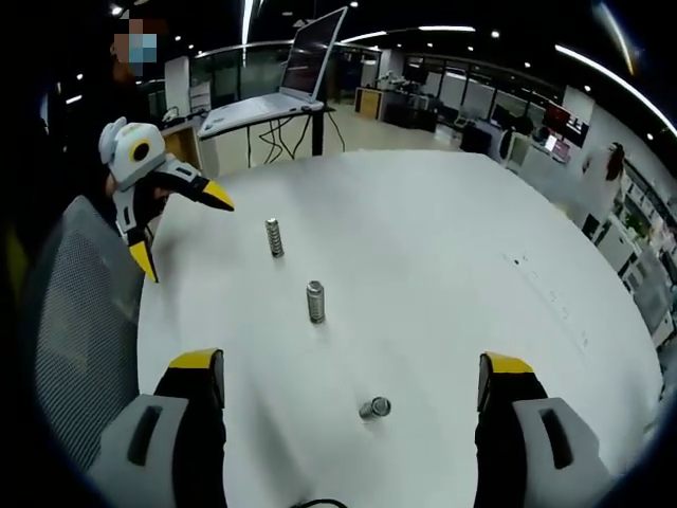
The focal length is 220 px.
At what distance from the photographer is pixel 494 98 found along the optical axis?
3.368m

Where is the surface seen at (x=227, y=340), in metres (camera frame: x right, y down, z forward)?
(-0.126, 0.086, 0.202)

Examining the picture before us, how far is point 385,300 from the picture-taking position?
0.256 m

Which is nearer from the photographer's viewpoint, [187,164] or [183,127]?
[187,164]

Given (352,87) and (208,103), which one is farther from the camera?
(352,87)

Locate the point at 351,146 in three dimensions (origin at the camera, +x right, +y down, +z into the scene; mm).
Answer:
(68, -1569, 2860)

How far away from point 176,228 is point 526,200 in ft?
3.052

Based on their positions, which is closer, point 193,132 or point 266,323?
point 266,323

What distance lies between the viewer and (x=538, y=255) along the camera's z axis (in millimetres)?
346

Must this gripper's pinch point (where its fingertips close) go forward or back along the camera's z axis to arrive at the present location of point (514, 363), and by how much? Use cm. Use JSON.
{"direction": "back", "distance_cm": 5.0}

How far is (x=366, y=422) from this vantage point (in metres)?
0.160

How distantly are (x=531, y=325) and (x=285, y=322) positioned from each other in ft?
1.098

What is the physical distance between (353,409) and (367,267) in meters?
0.175

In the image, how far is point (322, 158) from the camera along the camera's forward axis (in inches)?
21.26

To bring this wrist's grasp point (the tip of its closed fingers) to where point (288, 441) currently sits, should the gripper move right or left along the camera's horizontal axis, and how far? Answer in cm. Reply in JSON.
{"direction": "left", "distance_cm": 5.5}

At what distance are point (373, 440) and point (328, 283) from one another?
183mm

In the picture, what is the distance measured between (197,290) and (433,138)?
4.908m

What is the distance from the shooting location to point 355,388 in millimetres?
183

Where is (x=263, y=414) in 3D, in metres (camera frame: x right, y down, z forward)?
(-0.074, 0.140, 0.156)

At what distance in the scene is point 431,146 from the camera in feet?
11.154

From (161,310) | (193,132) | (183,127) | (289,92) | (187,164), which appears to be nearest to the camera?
(161,310)

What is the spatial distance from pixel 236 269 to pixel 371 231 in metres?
0.205

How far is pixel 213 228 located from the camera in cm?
32.5

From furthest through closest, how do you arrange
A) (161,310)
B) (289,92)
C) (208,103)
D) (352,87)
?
1. (352,87)
2. (208,103)
3. (289,92)
4. (161,310)

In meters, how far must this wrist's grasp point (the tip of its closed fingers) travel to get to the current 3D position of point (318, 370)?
0.086

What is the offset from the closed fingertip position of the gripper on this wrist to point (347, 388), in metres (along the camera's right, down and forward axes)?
(-0.003, 0.058, 0.057)

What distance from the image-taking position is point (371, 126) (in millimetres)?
3939
